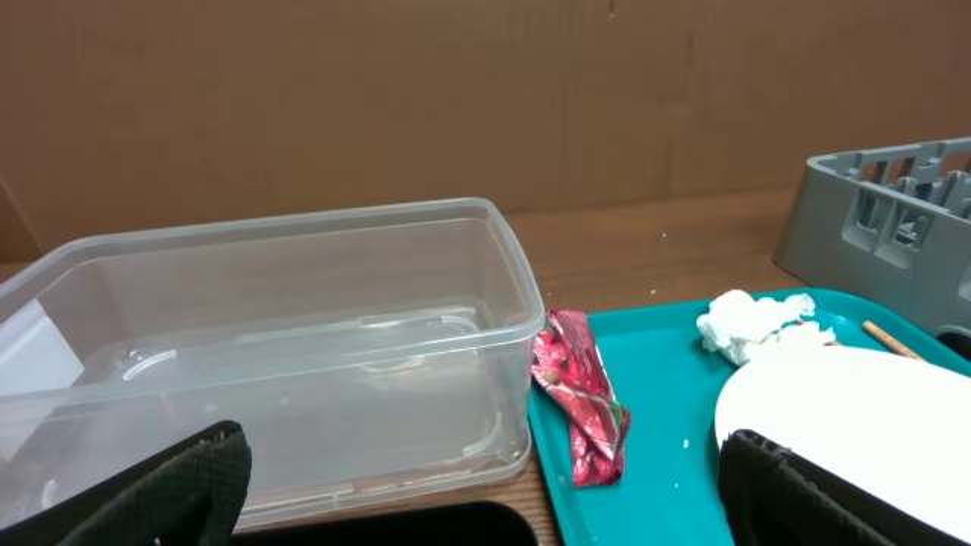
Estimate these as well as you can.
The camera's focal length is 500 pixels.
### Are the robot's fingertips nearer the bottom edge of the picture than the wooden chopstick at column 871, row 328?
Yes.

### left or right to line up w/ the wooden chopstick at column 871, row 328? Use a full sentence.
Relative to the gripper, the wooden chopstick at column 871, row 328 is on the right.

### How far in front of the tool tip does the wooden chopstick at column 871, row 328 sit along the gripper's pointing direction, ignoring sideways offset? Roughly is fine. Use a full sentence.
Ignoring sideways offset, the wooden chopstick at column 871, row 328 is ahead of the fingertips along the gripper's axis by 0.25 m.

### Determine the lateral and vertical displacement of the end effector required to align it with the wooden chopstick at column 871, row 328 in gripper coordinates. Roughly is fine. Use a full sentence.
To center the wooden chopstick at column 871, row 328 on the tool axis, the gripper moves 0.30 m to the right and 0.13 m down.

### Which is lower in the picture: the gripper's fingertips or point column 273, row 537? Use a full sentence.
Point column 273, row 537 is lower in the picture.

